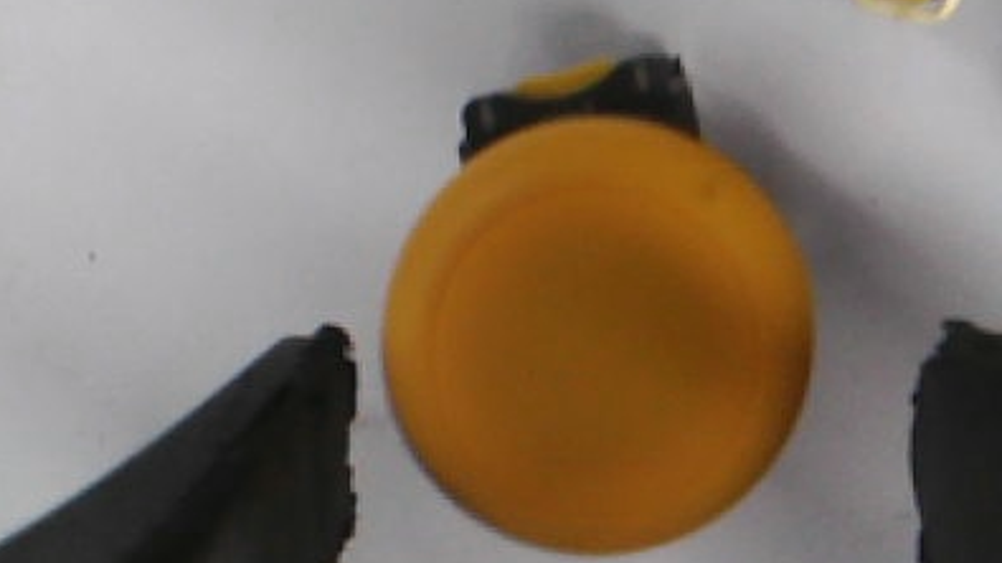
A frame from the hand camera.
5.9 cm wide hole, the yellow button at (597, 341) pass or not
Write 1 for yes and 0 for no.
1
